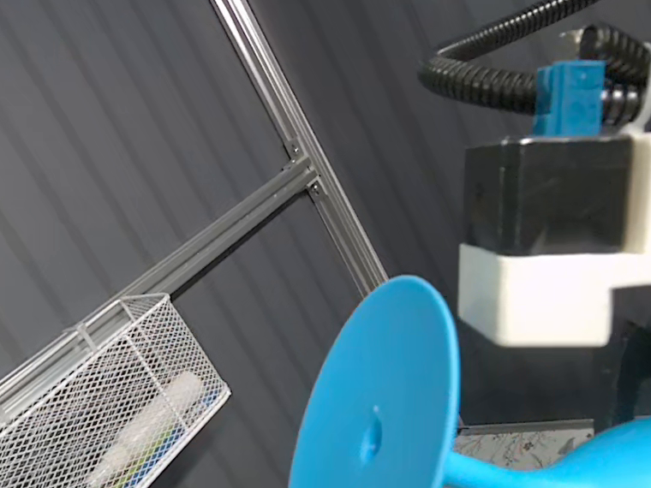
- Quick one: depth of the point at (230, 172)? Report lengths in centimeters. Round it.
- Approx. 77 cm.
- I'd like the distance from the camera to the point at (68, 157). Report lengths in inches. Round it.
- Approx. 24 in.
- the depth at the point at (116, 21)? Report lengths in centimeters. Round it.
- Approx. 69 cm.
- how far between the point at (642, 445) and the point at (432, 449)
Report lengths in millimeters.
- Approx. 63 mm.
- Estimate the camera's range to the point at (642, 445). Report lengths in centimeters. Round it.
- Approx. 13 cm.
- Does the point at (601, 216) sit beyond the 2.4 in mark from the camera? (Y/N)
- Y.
